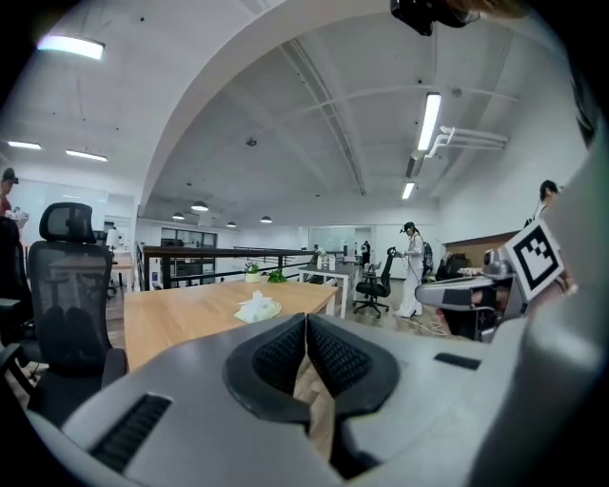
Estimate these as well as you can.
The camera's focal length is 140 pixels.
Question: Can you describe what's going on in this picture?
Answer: A fisheye camera looks past a grey gripper with dark textured fingers into a bright, open room with white walls and ceiling. A light wooden table holds a white and yellowish-green packet and some small green plants, with black mesh office chairs nearby. A few people are around the room, including someone in light clothes and a dark cap standing further back.

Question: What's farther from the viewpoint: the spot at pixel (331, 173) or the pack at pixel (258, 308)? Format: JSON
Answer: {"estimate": "spot at pixel (331, 173)"}

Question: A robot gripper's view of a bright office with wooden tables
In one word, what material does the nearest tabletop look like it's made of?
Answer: Wood

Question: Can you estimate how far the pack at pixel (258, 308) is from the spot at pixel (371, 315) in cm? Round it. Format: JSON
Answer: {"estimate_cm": 239}

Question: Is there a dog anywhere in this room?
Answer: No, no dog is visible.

